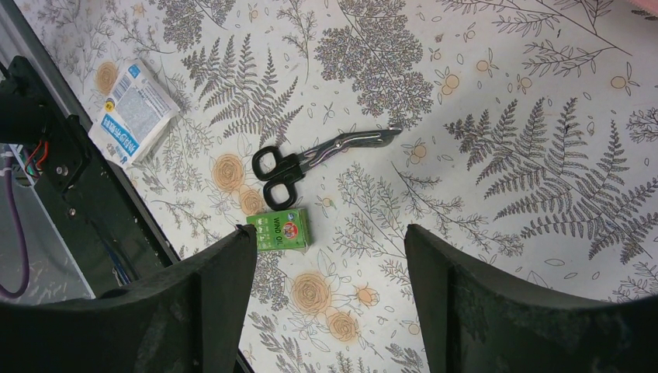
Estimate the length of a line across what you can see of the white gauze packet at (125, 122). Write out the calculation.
Physical size ≈ 10.6 cm
Edges: (102, 154), (157, 82)
Size in the image = √((157 − 102)² + (154 − 82)²) = 91 px
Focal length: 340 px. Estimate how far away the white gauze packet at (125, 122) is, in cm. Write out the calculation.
Depth = focal length × physical size ÷ size in the image = 340 × 10.6 ÷ 91 = 39.6 cm
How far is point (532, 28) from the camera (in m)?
0.24
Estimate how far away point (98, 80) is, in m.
0.41
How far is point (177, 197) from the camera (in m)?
0.37
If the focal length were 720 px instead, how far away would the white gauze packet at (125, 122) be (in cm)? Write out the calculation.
Depth = focal length × physical size ÷ size in the image = 720 × 10.6 ÷ 91 = 83.9 cm
